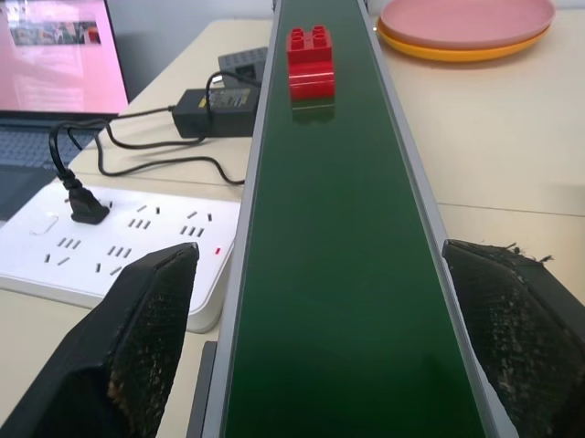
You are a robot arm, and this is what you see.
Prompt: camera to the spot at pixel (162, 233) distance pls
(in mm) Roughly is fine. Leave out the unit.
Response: 246

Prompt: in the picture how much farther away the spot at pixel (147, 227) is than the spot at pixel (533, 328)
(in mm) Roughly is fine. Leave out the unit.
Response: 188

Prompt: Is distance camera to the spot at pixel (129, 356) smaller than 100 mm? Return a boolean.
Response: True

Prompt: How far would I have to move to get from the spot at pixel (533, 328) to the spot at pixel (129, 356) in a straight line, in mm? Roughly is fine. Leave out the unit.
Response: 72

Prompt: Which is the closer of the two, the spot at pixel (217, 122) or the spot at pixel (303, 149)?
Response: spot at pixel (303, 149)

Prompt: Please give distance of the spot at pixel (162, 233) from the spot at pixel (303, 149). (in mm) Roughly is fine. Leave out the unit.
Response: 116

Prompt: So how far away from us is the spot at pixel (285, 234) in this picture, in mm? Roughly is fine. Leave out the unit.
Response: 148

